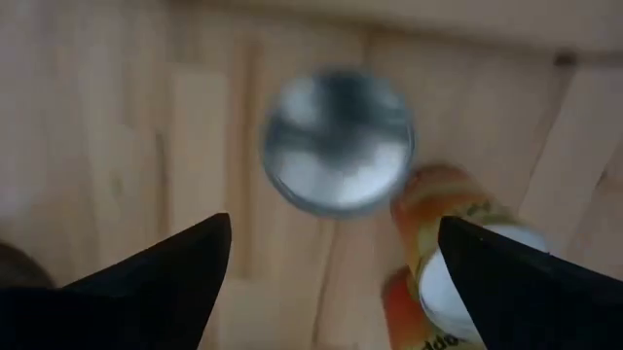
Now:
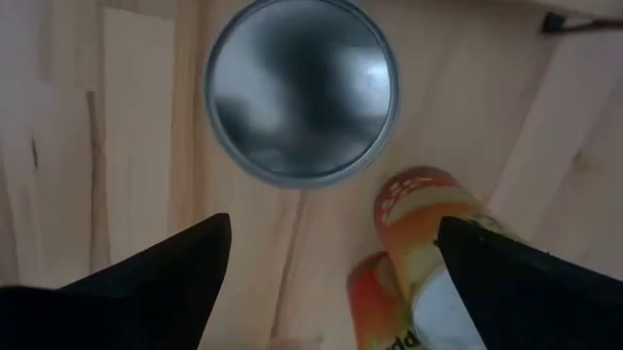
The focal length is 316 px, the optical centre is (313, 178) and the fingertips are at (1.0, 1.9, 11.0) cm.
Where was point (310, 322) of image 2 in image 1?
[346, 331]
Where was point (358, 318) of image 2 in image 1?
[392, 325]
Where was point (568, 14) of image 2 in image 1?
[576, 53]
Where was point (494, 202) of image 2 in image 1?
[522, 211]
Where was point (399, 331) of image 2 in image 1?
[428, 337]
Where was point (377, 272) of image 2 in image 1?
[407, 285]
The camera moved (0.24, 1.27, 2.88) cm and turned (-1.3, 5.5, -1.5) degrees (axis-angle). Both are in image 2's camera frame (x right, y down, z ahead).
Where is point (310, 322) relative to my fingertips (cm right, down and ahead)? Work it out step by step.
In image 1: (346, 331)
Lens distortion: small
With the camera's turn undone = (346, 331) rotated by (1.3, -5.5, 1.5) degrees = (312, 322)
Parallax in x = 312 - 310 = 2 px, too small to triangulate
Estimated depth ≈ 26.5 cm
Right of the camera = (x - centre x) · depth / focal length = (310 - 313) · 26.5 / 316 = -0.3 cm
Down from the camera = (y - centre y) · depth / focal length = (322 - 178) · 26.5 / 316 = 12.1 cm
From the fingertips = (right, down, depth) - fingertips = (-0.3, 12.1, 26.5) - (1.0, 1.9, 11.0) = (-1.3, 10.2, 15.5) cm
Between the fingers? no
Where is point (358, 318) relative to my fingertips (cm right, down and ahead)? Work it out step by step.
In image 1: (392, 325)
Lens distortion: small
With the camera's turn undone = (392, 325) rotated by (1.3, -5.5, 1.5) degrees = (356, 315)
Parallax in y = 315 - 318 = -3 px, too small to triangulate
Estimated depth ≈ 20.5 cm
Right of the camera = (x - centre x) · depth / focal length = (358 - 313) · 20.5 / 316 = 2.9 cm
Down from the camera = (y - centre y) · depth / focal length = (318 - 178) · 20.5 / 316 = 9.1 cm
From the fingertips = (right, down, depth) - fingertips = (2.9, 9.1, 20.5) - (1.0, 1.9, 11.0) = (1.9, 7.2, 9.5) cm
Between the fingers? no
